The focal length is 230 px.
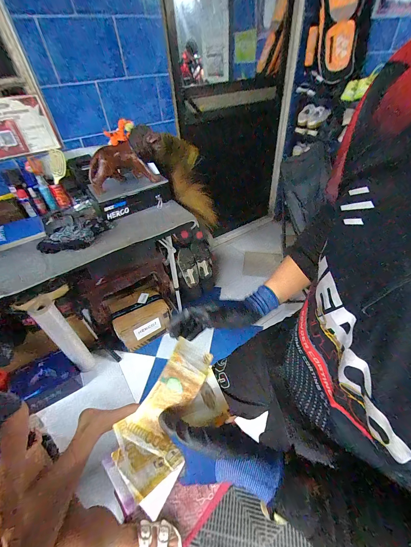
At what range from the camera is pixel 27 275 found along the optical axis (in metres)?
0.79

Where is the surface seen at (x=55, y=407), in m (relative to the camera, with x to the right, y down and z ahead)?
(-0.720, 0.641, 1.123)

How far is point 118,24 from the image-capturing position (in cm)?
72.2

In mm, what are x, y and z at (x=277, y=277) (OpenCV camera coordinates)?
(137, 9, 447)

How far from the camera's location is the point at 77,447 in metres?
0.67

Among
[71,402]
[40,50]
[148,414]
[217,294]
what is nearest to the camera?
[148,414]

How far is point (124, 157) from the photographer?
962 mm

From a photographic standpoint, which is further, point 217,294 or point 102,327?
point 217,294

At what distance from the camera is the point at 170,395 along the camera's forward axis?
34.8 centimetres

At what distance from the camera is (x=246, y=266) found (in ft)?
5.72

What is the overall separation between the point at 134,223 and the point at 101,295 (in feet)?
1.45

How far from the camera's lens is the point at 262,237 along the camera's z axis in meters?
1.93

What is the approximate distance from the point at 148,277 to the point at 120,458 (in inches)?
40.95

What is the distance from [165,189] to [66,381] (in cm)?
106.1

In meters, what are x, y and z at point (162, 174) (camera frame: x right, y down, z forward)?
(-0.193, -0.440, 1.046)

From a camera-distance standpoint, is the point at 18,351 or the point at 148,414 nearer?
the point at 148,414

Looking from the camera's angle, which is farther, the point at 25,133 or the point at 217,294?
the point at 217,294

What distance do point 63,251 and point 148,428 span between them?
0.76 m

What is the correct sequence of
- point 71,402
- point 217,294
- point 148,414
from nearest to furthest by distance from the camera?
1. point 148,414
2. point 71,402
3. point 217,294

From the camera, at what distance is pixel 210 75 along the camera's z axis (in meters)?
2.21

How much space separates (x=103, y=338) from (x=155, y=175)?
2.906 feet

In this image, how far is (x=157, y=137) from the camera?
94.3cm

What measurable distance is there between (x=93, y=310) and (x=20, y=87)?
0.99 meters
